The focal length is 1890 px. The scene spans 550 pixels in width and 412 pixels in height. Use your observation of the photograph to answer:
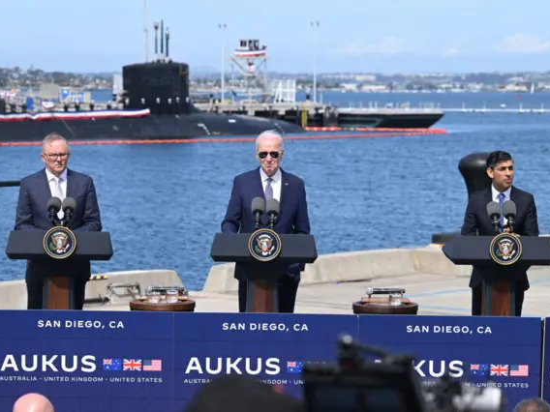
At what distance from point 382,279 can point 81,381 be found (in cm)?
1056

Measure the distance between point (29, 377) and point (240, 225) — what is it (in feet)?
6.74

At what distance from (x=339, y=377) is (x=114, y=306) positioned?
13769 millimetres

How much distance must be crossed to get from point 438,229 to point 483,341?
171 ft

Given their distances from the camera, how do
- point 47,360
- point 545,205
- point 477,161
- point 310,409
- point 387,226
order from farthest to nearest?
point 545,205, point 387,226, point 477,161, point 47,360, point 310,409

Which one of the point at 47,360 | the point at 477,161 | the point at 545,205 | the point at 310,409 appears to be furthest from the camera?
the point at 545,205

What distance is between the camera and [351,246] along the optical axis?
55.2m

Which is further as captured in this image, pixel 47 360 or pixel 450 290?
pixel 450 290

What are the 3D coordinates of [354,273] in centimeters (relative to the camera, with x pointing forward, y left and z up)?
(2146, -91, -76)

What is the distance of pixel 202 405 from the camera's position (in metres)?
3.88

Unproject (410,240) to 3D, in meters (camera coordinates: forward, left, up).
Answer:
(58.70, -4.19, -1.07)

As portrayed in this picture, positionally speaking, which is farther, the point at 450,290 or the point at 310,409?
the point at 450,290

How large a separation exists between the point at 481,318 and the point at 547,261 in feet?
3.06

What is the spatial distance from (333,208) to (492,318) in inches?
2441

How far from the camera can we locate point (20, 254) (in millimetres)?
12028

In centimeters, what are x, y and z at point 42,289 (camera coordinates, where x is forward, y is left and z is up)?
(1253, 154, -55)

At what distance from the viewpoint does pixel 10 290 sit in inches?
679

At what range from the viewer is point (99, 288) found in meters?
18.0

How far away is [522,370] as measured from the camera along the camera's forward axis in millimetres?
11519

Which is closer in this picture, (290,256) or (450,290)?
(290,256)

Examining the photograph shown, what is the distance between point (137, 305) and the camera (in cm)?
1256

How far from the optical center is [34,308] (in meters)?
12.6

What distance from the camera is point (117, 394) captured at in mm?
11541
